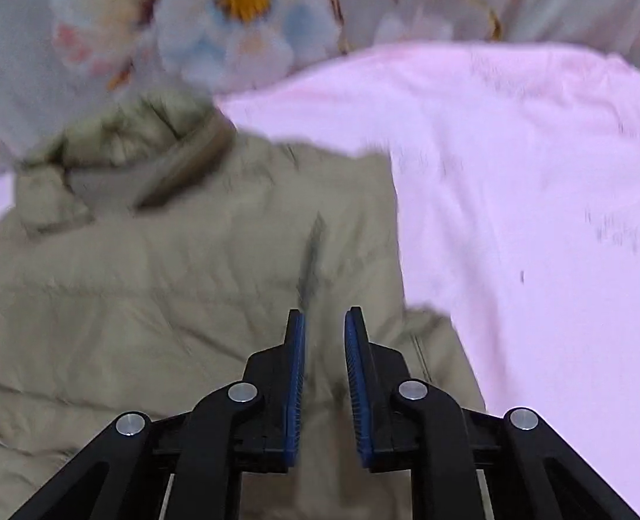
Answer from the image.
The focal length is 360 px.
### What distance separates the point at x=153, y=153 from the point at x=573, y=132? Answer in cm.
About 46.6 centimetres.

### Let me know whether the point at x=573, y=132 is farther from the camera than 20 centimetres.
yes

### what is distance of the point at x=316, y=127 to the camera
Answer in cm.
Estimated at 36.5 centimetres.

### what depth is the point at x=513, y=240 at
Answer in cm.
22.9 centimetres or so.

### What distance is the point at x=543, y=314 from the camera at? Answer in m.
It's roughly 0.189 metres from the lens.

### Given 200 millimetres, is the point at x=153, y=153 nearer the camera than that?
no

